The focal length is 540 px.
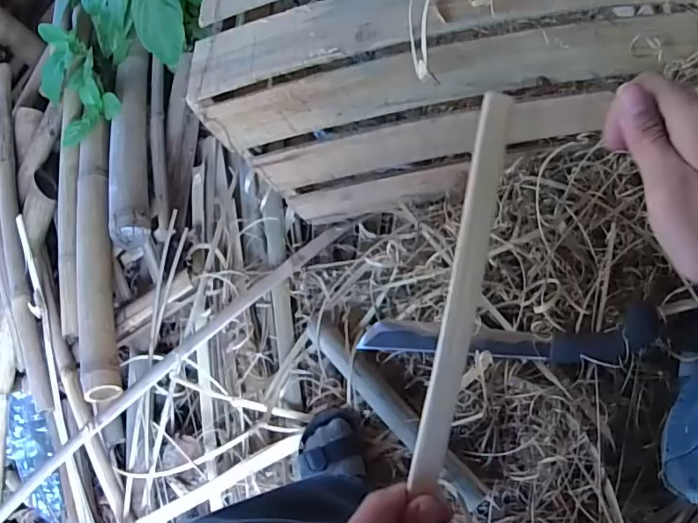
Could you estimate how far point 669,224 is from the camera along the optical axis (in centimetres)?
20.5

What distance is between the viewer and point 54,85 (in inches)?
41.90

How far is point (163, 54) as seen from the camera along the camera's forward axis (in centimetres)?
103.2

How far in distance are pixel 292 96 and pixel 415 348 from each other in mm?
371

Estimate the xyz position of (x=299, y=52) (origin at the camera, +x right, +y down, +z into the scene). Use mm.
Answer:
(-55, -222, 544)

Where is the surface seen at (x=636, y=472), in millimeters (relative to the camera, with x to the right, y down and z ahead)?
(389, 283, 620)

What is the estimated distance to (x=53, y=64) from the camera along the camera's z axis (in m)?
1.033

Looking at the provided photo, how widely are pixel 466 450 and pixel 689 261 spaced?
545 millimetres

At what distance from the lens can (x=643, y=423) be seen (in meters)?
0.628

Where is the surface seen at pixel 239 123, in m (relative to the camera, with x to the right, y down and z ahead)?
(-0.129, -0.162, 0.613)

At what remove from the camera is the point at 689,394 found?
54.9 cm

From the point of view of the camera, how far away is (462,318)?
23.1 cm

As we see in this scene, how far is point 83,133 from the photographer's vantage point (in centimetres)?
101.9

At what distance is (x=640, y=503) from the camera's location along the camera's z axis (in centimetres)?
60.5
